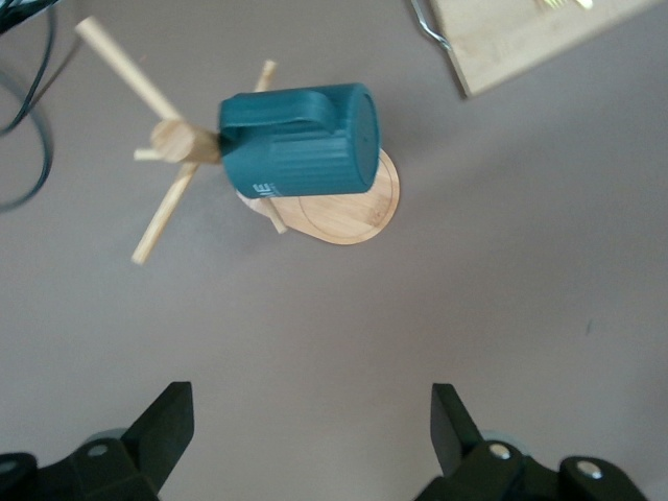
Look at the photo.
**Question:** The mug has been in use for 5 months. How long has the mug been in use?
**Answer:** 5 months

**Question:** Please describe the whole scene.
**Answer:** A teal mug is on a wooden stand with pegs and a round base, on a plain grey surface. Part of a light wooden board with a metal handle shows at the top right, and dark cables are at the top left. Two black gripper fingers reach in from the bottom corners.

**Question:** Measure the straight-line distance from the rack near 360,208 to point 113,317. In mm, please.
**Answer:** I get 371 mm.

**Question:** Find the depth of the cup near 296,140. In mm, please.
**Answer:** About 267 mm from the camera.

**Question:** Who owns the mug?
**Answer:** I can't tell from the photo who owns the mug.

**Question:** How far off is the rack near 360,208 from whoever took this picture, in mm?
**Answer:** 520 mm or so.

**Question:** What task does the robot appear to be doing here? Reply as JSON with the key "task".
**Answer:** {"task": "hanging a mug on a wooden peg rack or taking it off"}

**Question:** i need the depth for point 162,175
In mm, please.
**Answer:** The depth is 519 mm.

